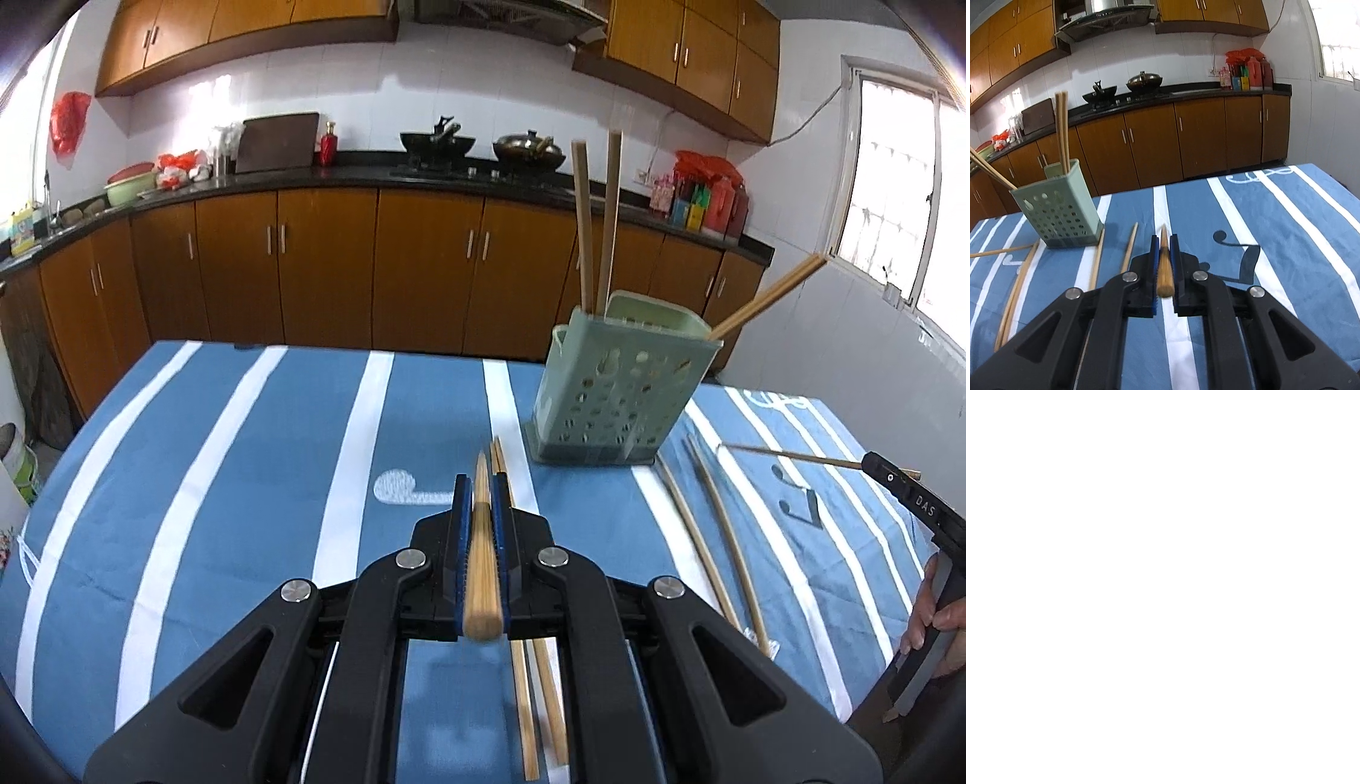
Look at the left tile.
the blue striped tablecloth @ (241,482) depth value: 9.5 inches.
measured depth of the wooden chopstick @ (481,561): 3.4 inches.
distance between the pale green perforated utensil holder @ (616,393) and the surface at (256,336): 60.1 inches.
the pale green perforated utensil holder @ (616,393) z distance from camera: 10.9 inches.
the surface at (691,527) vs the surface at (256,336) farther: The surface at (256,336).
